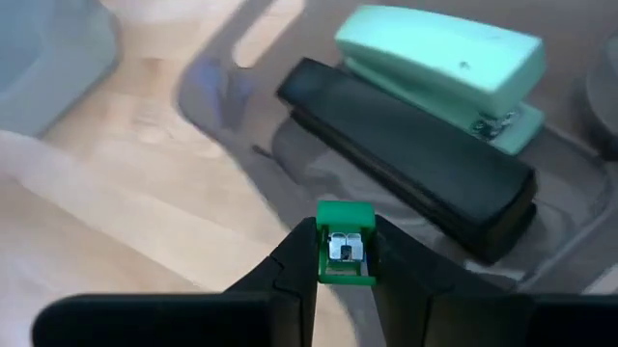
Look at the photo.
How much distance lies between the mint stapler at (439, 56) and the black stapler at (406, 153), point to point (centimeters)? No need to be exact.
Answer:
Somewhere around 5 cm.
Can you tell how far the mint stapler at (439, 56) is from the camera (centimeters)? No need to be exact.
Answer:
That's 14 cm.
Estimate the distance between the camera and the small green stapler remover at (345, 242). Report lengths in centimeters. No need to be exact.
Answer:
Close to 10 cm.
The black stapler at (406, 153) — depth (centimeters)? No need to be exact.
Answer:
Somewhere near 13 cm.
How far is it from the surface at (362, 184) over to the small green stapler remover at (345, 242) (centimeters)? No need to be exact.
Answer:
That's roughly 10 cm.
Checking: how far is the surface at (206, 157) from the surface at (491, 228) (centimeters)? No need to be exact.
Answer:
22 cm or so.
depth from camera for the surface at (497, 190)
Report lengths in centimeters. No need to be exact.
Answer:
Its depth is about 11 cm.
